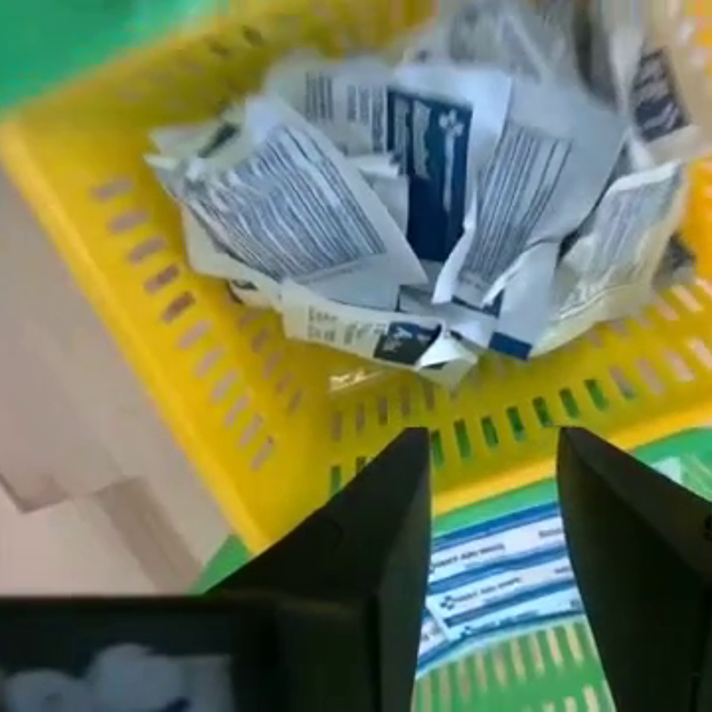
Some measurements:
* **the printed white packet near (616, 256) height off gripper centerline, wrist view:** 2.4 centimetres up
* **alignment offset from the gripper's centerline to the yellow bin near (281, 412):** 5.6 centimetres to the left / 2.1 centimetres down
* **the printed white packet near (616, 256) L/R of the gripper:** Right
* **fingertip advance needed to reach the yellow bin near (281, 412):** 6.2 centimetres
